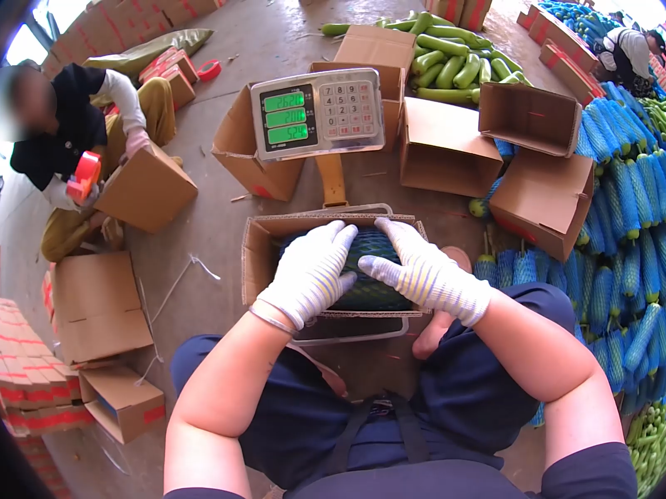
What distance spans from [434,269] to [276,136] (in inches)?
14.15

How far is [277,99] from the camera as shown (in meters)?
0.40

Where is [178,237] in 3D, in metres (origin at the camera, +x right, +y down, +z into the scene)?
(-0.539, -0.036, 0.771)

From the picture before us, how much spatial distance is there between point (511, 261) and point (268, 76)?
1085mm

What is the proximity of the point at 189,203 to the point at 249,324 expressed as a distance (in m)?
0.72

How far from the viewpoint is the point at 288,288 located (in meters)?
0.27

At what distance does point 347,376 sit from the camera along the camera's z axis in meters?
0.61

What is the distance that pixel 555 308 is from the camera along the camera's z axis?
0.22m

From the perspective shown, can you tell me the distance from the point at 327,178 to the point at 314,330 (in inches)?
15.13

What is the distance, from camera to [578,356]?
5.97 inches

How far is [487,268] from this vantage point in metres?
0.60

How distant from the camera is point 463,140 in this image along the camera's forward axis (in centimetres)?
52.4

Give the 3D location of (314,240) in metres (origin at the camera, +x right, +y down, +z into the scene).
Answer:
(-0.024, -0.011, 0.323)

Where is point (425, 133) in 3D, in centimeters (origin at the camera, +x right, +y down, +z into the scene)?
(21.8, -27.7, 53.9)

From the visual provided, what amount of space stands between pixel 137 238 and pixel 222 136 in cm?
59.3

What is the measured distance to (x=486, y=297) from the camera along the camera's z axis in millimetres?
213

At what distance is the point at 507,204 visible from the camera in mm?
531
